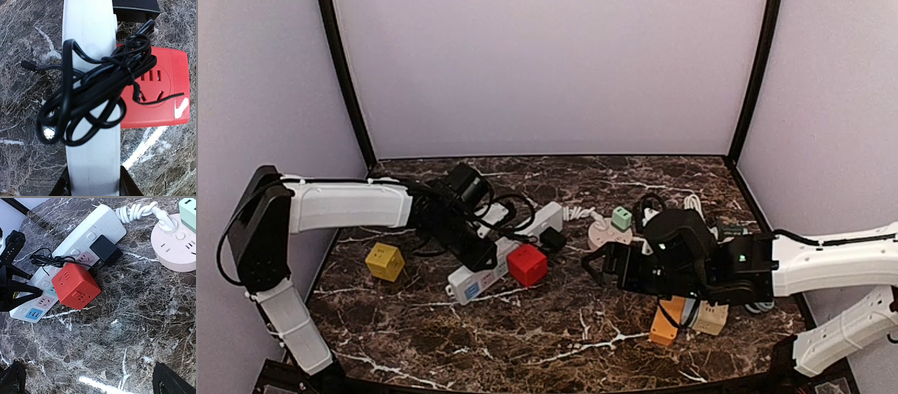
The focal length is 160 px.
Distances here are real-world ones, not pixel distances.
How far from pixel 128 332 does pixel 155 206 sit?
21.2 cm

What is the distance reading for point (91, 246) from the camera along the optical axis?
0.275 m

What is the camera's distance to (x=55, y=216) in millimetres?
483

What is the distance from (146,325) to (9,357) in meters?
0.401

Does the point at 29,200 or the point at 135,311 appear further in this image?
the point at 29,200

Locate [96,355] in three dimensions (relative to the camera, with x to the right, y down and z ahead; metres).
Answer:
(-0.002, 0.103, 0.258)

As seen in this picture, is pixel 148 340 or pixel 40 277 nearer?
pixel 148 340

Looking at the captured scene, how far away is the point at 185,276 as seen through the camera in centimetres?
21.7

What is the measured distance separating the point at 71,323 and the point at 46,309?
0.238 feet

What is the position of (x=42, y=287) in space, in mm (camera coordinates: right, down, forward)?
(-106, -17, 290)

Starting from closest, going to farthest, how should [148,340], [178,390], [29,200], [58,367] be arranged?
[178,390] → [148,340] → [58,367] → [29,200]

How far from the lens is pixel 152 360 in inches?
8.22

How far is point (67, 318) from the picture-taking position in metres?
0.317

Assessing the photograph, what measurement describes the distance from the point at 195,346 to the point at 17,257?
24.79 inches

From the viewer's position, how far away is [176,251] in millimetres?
208

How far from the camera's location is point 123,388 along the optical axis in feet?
0.708

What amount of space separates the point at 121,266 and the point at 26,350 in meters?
0.311

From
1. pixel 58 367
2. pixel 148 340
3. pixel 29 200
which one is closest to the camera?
pixel 148 340

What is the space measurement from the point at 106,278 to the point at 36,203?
2.148ft

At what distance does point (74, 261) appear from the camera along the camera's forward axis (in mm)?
274

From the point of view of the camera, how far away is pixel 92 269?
319mm

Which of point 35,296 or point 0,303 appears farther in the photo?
point 35,296

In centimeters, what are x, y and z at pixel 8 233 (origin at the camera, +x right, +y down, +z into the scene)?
(-44.9, -31.7, 65.8)
